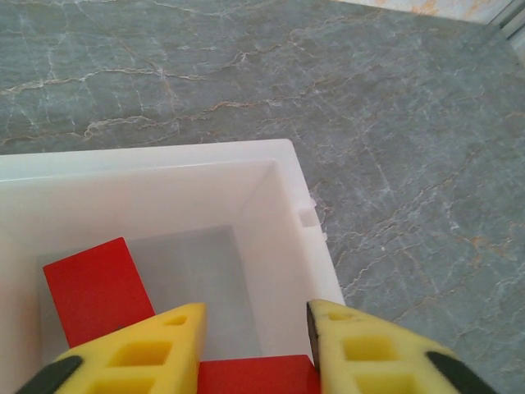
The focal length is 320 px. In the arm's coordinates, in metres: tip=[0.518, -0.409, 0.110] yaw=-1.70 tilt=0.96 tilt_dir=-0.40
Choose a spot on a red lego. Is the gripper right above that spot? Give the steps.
Red lego: pixel (99, 295)
Where the gripper would land: (207, 335)
Gap right in the image ≈ -0.050 m
Gap up in the image ≈ 0.013 m
Image right, in the arm's axes = (cos(yaw), sin(yaw)) = (cos(-1.70), sin(-1.70)) = (-0.129, -0.992)
Image up, in the arm's axes = (-sin(yaw), cos(yaw)) = (0.992, -0.129)
Move = gap right × image right + gap up × image up = -0.050 × (-0.129, -0.992) + 0.013 × (0.992, -0.129) = (0.019, 0.048) m
New position = tip + move = (0.518, -0.409) + (0.019, 0.048) = (0.537, -0.361) m
Distance to move = √(0.019² + 0.048²) = 0.052 m
Lined up (within 0.02 m)? 0.052 ≥ 0.02, so no
